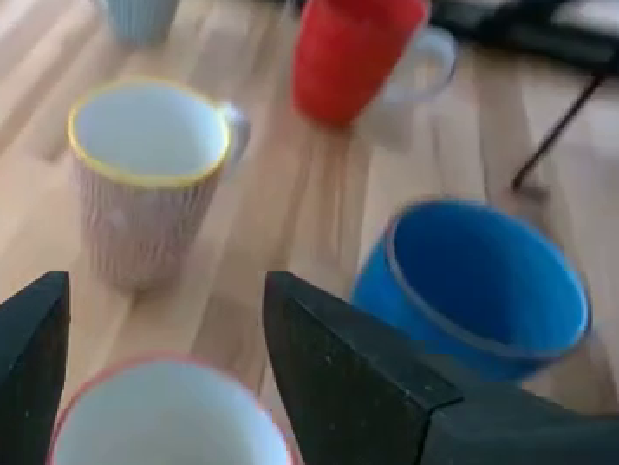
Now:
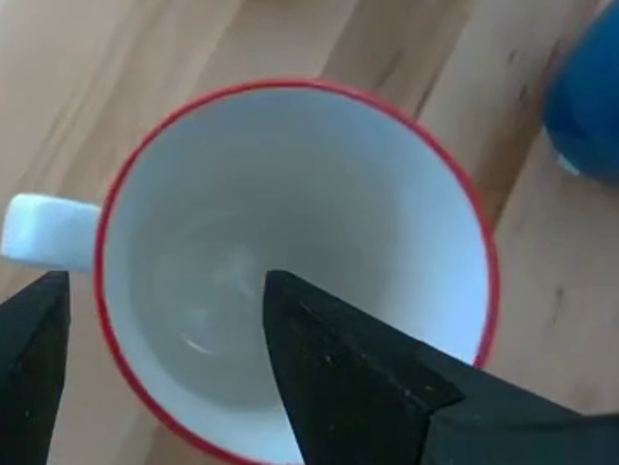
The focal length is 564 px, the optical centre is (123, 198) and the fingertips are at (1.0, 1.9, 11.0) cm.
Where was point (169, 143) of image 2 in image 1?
[90, 395]
